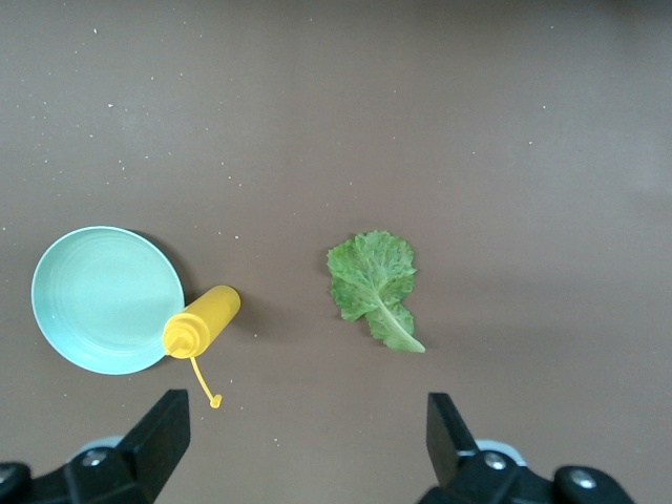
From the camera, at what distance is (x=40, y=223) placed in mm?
531

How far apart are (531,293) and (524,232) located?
3.27 inches

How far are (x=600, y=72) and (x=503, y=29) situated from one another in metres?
0.132

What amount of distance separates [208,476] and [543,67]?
0.716 metres

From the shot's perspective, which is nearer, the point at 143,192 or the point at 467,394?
the point at 143,192

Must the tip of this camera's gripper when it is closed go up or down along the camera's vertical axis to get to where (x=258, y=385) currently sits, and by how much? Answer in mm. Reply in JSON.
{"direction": "down", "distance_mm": 124}

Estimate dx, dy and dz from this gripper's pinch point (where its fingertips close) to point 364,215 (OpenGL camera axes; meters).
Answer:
(0.044, 0.109, -0.362)

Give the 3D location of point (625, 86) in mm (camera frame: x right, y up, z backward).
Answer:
(356, 208, -501)

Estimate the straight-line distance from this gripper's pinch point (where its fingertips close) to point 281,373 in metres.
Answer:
0.417

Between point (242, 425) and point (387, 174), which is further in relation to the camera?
point (242, 425)

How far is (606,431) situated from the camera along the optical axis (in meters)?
0.569

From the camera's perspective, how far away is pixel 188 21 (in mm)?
490

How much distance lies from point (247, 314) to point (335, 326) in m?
0.120

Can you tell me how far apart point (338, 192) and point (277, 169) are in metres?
0.083

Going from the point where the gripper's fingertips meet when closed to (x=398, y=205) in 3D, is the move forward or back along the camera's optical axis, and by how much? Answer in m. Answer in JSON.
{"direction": "forward", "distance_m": 0.360}

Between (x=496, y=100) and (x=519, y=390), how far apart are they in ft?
1.275

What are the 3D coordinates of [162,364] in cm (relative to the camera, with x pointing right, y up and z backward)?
(-24.5, -15.4, -56.1)

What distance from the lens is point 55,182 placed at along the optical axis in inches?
20.55

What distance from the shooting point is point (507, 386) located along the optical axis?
56.0cm

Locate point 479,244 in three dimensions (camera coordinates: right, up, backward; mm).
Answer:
(184, 13, -530)

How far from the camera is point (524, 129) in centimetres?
50.8

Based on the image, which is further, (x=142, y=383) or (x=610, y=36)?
(x=142, y=383)

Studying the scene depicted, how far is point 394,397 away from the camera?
564 mm

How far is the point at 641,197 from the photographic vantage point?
20.47 inches

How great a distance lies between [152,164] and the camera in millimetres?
517
